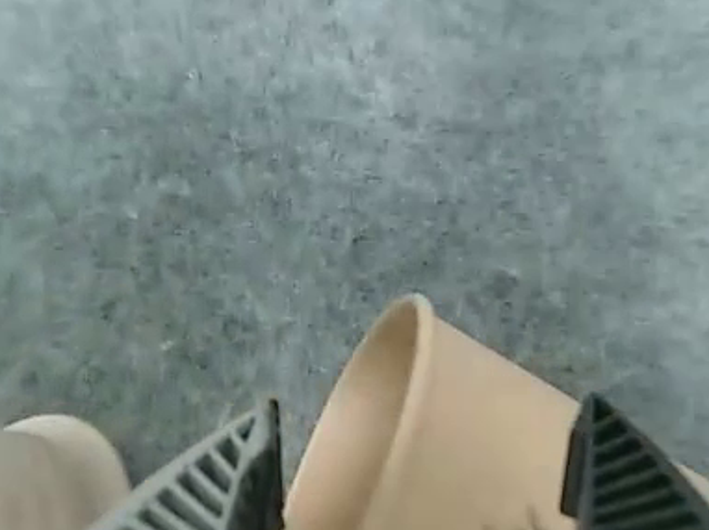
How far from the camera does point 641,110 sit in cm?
25.0

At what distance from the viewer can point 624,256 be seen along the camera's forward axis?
24.4 centimetres

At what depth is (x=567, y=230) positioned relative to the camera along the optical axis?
0.249 meters

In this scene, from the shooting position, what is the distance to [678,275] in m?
0.240

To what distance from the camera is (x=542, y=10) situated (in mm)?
262

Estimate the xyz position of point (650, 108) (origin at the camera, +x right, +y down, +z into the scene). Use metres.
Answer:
(0.088, -0.046, 0.250)

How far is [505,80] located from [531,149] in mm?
24

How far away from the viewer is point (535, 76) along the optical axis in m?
0.259

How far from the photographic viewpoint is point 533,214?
0.253 m

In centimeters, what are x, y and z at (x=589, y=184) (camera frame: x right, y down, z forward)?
(7.0, -2.4, 25.0)

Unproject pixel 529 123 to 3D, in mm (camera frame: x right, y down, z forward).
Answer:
(54, -43, 258)

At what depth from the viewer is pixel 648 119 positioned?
249 millimetres

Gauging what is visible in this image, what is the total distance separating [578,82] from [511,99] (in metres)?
0.020

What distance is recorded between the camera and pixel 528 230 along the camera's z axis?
0.831 feet
